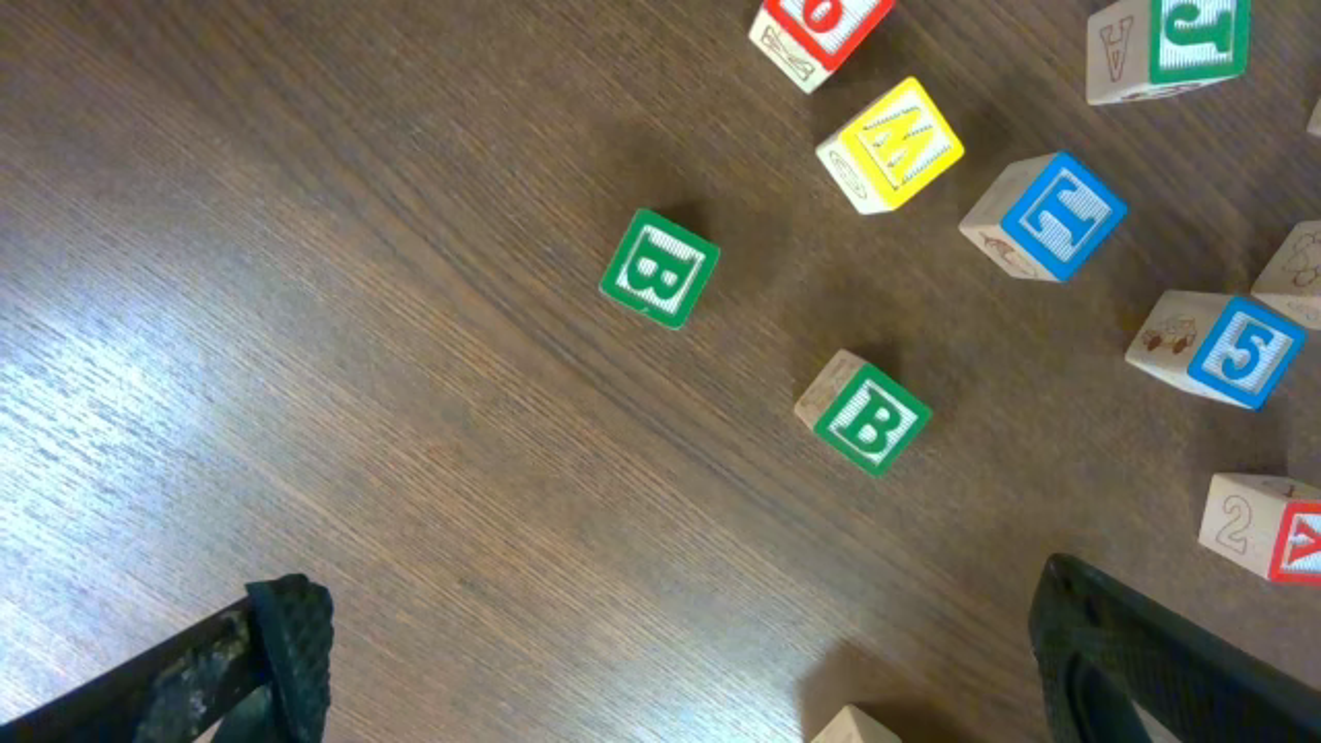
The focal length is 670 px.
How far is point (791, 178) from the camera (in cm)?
24.1
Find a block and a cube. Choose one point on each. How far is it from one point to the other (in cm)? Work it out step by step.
Block: pixel (1047, 213), depth ≈ 21.3 cm
Cube: pixel (1218, 347), depth ≈ 22.2 cm
Offset across the image ≈ 7.6 cm
Depth offset = 22.2 − 21.3 = 0.9 cm
Distance = √(offset across the image² + depth offset²) = √(7.6² + 0.9²) = 7.7 cm
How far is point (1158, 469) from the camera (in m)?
0.261
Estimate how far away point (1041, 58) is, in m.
0.234
